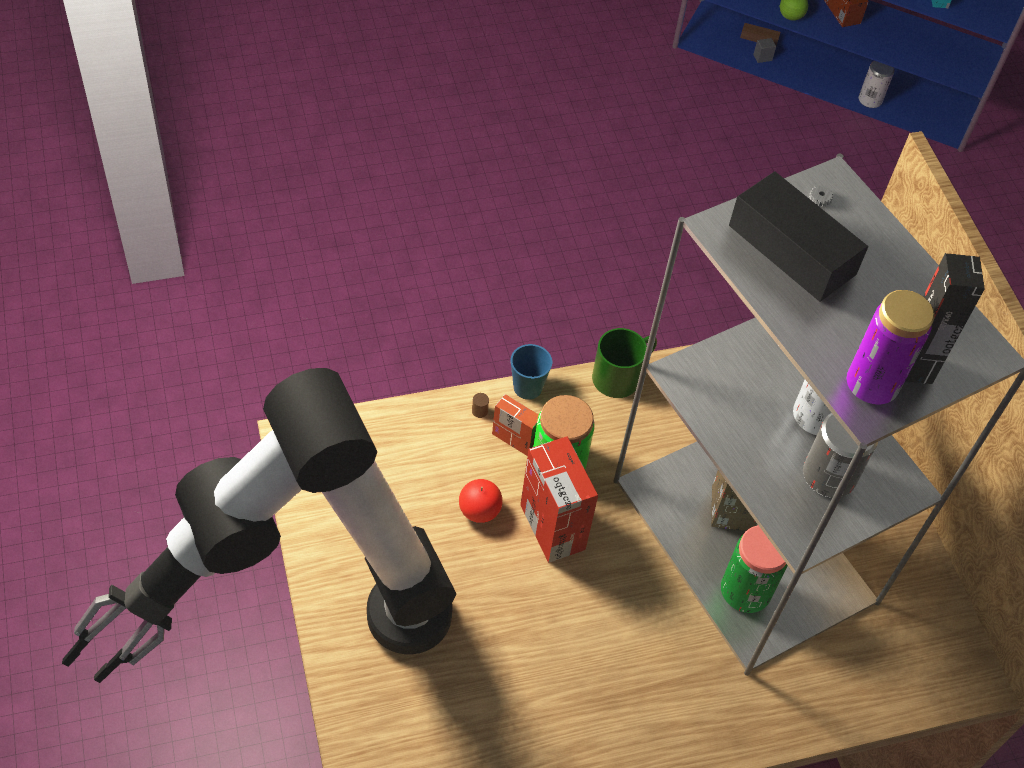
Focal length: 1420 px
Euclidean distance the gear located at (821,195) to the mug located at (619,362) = 0.7 meters.
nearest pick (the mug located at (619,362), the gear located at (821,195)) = The gear.
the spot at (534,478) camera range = 2.1 meters.
